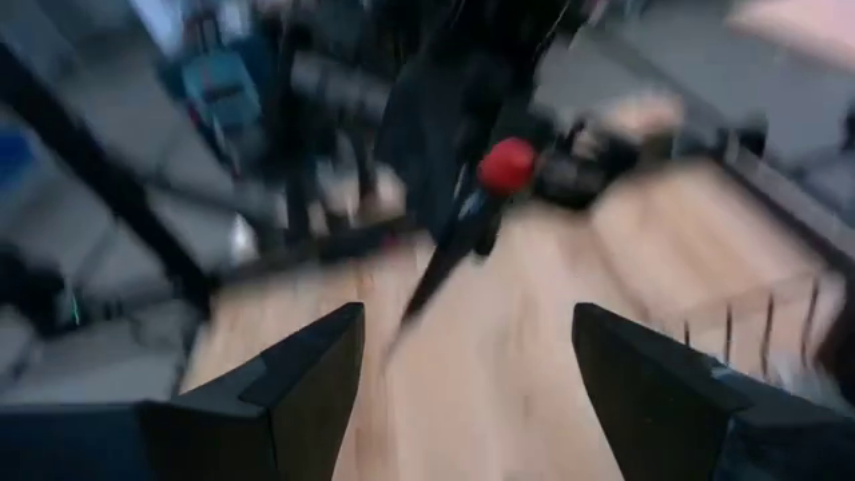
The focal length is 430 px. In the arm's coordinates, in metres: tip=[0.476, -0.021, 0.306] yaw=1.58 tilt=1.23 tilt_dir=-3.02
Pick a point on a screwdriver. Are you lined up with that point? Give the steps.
Screwdriver: pixel (470, 213)
Spot straight below the gripper: below the picture
Gap right in the picture ~ 0.002 m
Gap up in the picture ~ 0.060 m
Picture right, in the arm's axes = (cos(yaw), sin(yaw)) = (cos(1.58), sin(1.58)) = (-0.009, 1.000)
Picture up, in the arm's axes = (-sin(yaw), cos(yaw)) = (-1.000, -0.009)
Move = gap right * picture right + gap up * picture up = 0.002 * (-0.009, 1.000) + 0.060 * (-1.000, -0.009) = (-0.060, 0.001) m
Goal = tip + move = (0.476, -0.021) + (-0.060, 0.001) = (0.416, -0.020) m
Length of the move = sqrt((-0.060)**2 + 0.001**2) = 0.060 m
Lined up (within 0.02 m)? 0.060 >= 0.02, so no
